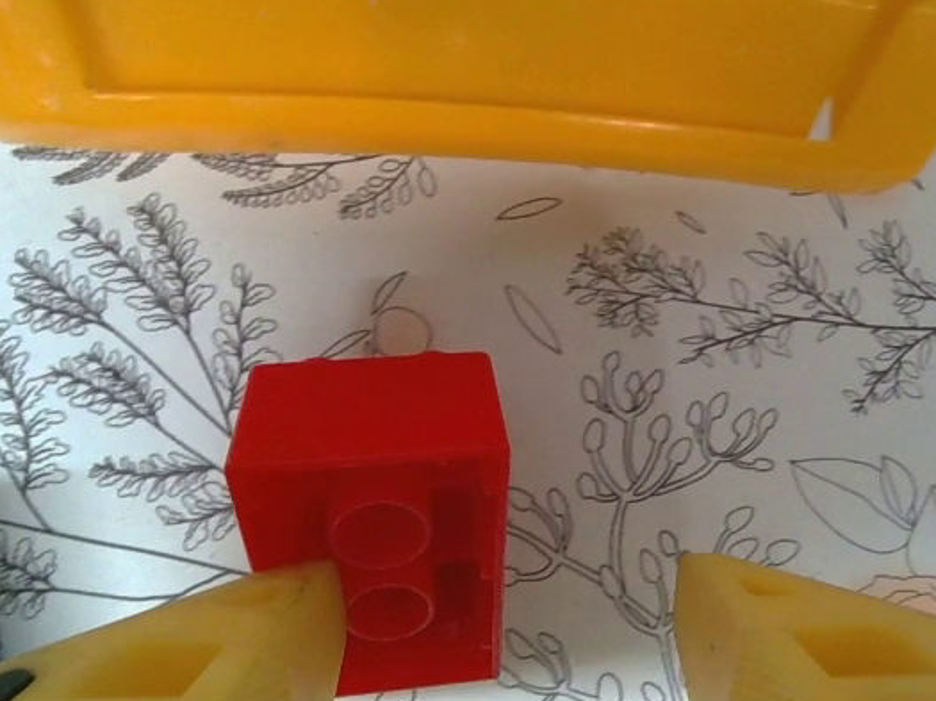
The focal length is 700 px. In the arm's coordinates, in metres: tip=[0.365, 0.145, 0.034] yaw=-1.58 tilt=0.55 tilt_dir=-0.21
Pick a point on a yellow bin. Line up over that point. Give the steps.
Yellow bin: pixel (685, 40)
Spot straight below the gripper: (509, 585)
Error right in the picture ≈ 0.019 m
Error up in the picture ≈ 0.066 m
Picture right, in the arm's axes = (cos(yaw), sin(yaw)) = (cos(-1.58), sin(-1.58)) = (-0.009, -1.000)
Picture up, in the arm's axes = (-sin(yaw), cos(yaw)) = (1.000, -0.009)
Move = error right · picture right + error up · picture up = 0.019 · (-0.009, -1.000) + 0.066 · (1.000, -0.009) = (0.066, -0.020) m
New position = tip + move = (0.365, 0.145) + (0.066, -0.020) = (0.431, 0.125) m
Distance to move = √(0.066² + (-0.020)²) = 0.069 m
Lined up already (within 0.02 m)? 0.069 ≥ 0.02, so no
